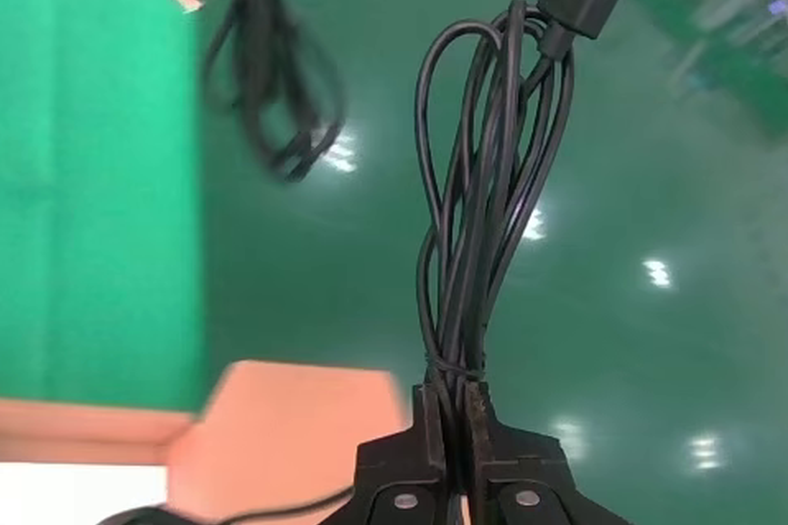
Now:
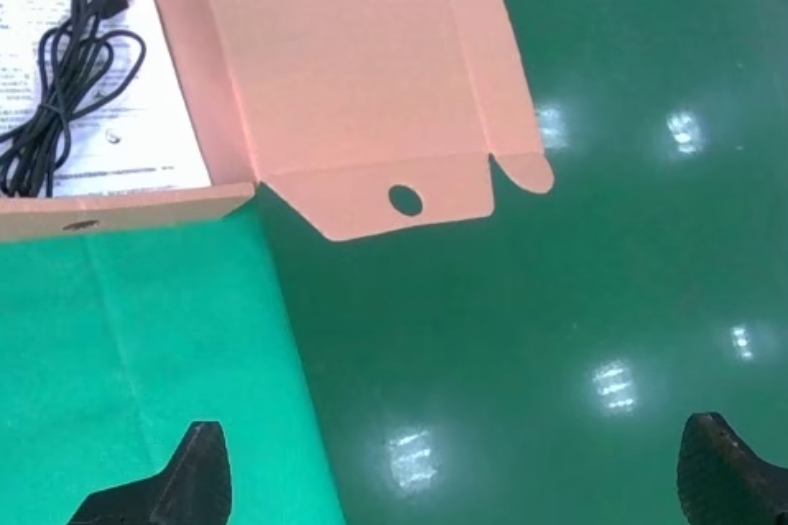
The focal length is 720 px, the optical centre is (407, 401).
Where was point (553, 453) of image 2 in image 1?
out of view
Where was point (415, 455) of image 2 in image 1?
out of view
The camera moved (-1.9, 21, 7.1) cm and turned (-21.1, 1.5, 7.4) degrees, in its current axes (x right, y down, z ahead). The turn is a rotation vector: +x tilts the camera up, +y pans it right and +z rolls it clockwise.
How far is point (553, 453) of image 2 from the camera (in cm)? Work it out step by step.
In image 1: out of view, so can't triangulate
Depth ≈ 57.8 cm
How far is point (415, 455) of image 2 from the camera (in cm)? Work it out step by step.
In image 1: out of view, so can't triangulate
Depth ≈ 49.3 cm
